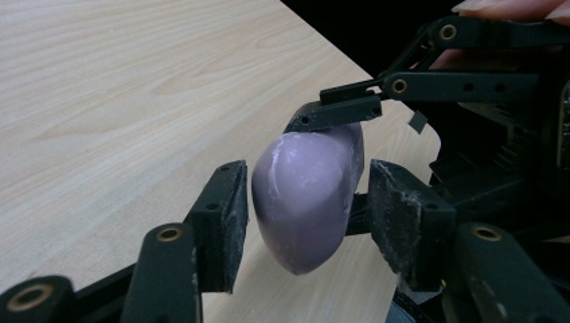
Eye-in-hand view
Q1. Report the depth value at the spot @ <305, 195>.
A1. The spot @ <305, 195> sits about 10 centimetres away.

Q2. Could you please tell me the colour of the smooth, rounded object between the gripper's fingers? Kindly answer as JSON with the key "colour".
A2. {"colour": "light purple"}

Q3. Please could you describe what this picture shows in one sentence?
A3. The picture shows a dark mechanical gripper with its fingers around a smooth, rounded object, above a pale surface with a wood grain.

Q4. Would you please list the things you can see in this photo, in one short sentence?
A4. I can see a smooth rounded object, dark gripper fingers, a pale wood-grain surface and part of a person's hand.

